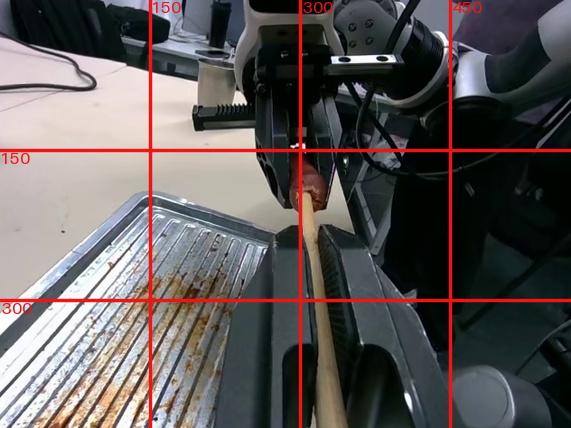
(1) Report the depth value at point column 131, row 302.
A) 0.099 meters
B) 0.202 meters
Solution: B)
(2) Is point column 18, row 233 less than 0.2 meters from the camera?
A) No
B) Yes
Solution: A)
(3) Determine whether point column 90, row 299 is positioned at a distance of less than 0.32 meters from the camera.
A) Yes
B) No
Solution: A)
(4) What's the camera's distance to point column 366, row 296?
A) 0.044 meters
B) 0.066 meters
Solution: B)
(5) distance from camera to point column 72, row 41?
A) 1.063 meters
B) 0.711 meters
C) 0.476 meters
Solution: A)
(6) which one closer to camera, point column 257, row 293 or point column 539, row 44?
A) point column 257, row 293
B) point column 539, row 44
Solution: A)
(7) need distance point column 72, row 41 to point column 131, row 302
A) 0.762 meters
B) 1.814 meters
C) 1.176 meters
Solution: C)
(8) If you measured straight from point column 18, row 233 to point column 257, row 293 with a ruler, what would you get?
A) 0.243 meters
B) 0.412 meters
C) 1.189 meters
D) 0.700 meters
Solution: A)
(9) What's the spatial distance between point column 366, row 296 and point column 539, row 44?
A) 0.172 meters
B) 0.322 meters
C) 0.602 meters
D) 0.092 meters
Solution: B)
